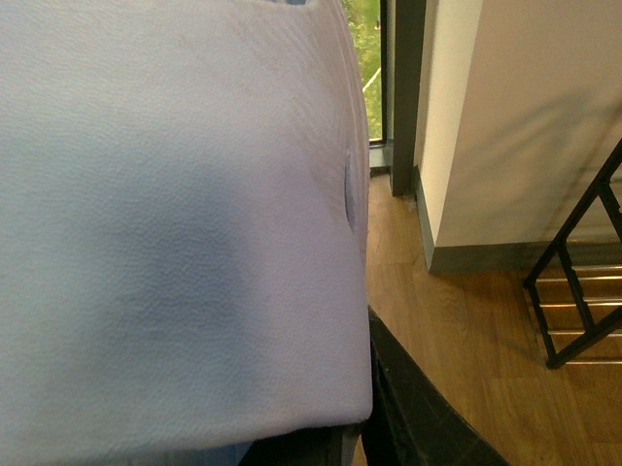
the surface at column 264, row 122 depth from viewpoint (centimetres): 6
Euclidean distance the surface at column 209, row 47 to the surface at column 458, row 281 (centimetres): 80
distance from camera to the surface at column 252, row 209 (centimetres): 6
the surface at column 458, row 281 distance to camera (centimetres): 79
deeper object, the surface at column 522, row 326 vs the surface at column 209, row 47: surface at column 522, row 326
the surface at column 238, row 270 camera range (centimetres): 6
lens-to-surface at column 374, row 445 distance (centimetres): 7
